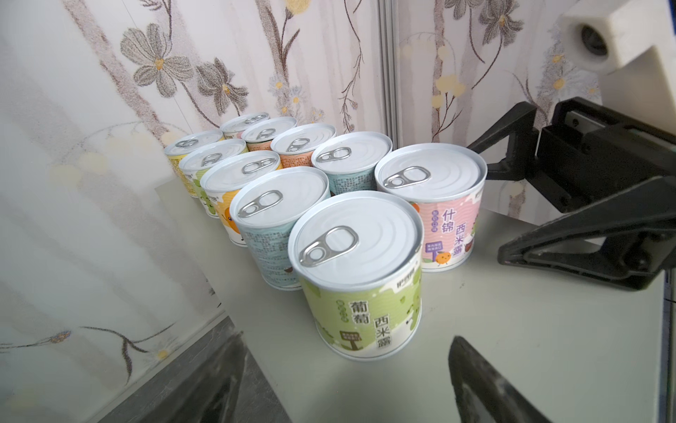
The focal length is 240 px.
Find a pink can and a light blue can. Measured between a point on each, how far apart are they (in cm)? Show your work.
Pink can: at (435, 175), depth ~ 16.0 cm
Light blue can: at (348, 156), depth ~ 20.9 cm
Difference in the image plane ~ 6.2 cm
Depth difference = 20.9 - 16.0 = 4.9 cm
Straight-line distance = sqrt(difference in the image plane**2 + depth difference**2) = sqrt(6.2**2 + 4.9**2) = 7.9 cm
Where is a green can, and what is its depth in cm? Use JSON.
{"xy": [355, 240], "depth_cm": 12.5}
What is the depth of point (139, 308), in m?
0.499
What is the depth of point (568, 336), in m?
0.129
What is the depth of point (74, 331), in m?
0.435
